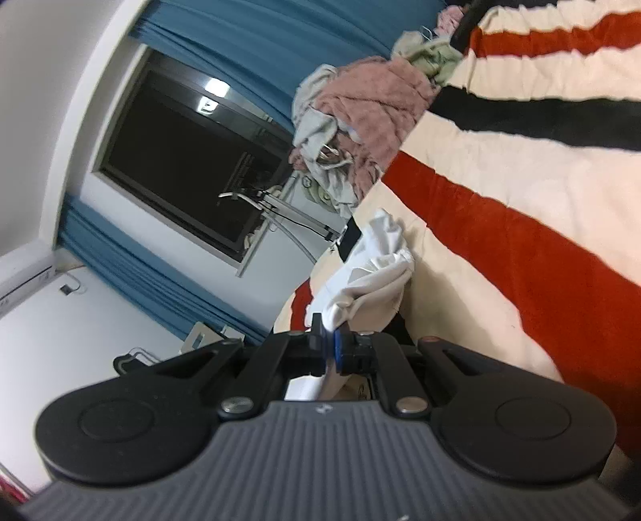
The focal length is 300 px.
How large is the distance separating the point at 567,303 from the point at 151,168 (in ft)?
7.485

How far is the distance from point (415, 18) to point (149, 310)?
2.722 metres

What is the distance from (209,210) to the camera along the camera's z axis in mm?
1957

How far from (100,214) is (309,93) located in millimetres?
1793

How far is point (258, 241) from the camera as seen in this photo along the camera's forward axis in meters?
1.921

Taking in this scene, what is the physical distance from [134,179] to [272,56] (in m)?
1.314

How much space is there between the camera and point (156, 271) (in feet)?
6.198

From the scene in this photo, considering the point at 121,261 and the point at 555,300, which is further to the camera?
the point at 121,261

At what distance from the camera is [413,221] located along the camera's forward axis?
0.497m

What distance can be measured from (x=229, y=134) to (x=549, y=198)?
6.304ft

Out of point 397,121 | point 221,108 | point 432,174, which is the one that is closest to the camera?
point 432,174

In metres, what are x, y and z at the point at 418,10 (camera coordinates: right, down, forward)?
(0.581, -1.493, 1.362)

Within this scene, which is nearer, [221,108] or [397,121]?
[397,121]

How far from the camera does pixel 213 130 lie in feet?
5.879

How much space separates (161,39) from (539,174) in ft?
6.920

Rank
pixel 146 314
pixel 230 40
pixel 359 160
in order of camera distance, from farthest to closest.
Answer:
pixel 146 314
pixel 230 40
pixel 359 160

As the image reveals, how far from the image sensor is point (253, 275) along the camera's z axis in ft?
6.574

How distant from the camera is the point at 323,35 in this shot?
1440 mm

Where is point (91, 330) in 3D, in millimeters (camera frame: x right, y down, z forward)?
(-1567, 548, 1476)

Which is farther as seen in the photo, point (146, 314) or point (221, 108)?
point (146, 314)

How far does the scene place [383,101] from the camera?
1.088 metres

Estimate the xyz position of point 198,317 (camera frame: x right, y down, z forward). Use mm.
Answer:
(-916, 501, 1971)

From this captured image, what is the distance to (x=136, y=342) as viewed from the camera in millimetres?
1689
